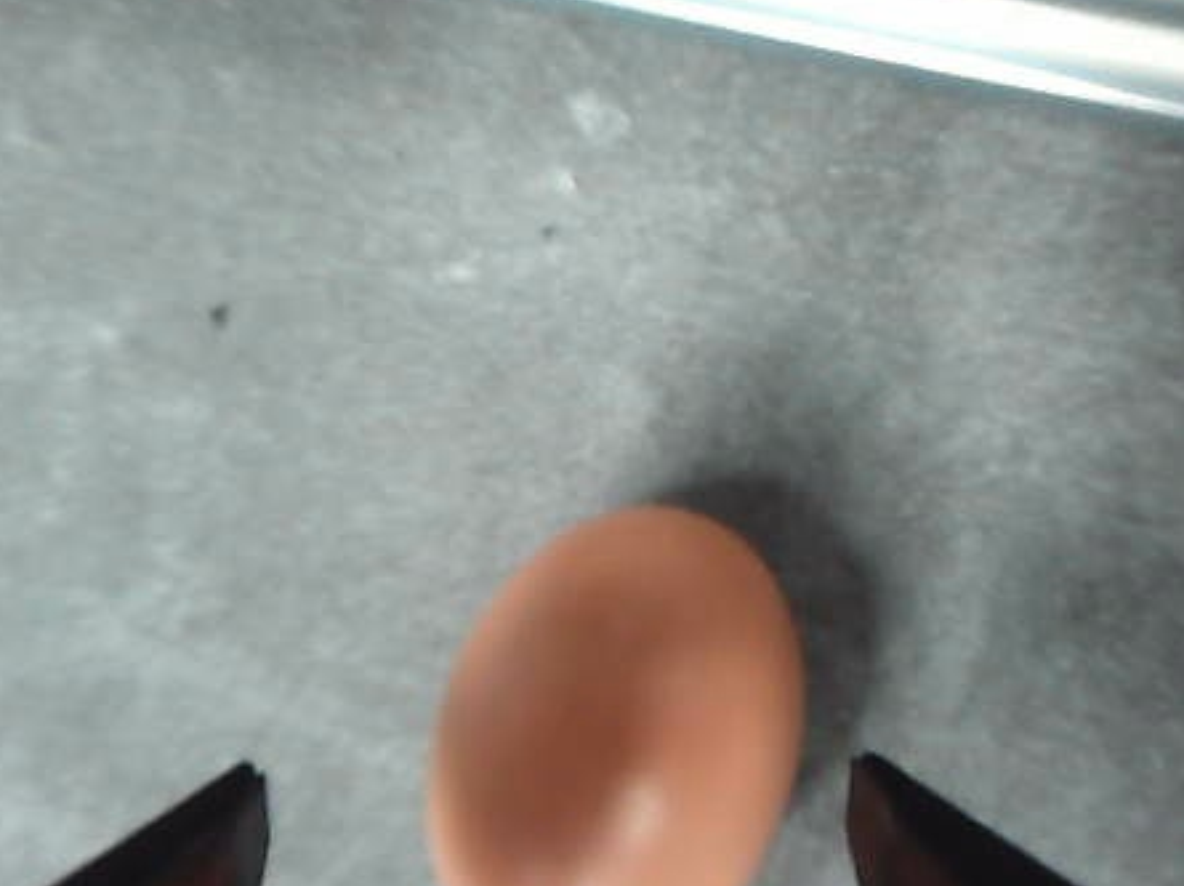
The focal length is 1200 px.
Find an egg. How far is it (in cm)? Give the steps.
Position in the image: (615, 754)
Endpoints: (445, 702), (786, 799)
Span in pixels = sqrt((786 - 445)^2 + (799 - 702)^2) = 355 px
Real span: about 4.3 cm
Distance from the camera = focal length * real span / span in pixels = 1200 * 4.3 / 355 = 14.5 cm
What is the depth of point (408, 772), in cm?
17.8
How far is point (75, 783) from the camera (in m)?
0.195
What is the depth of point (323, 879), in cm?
18.0
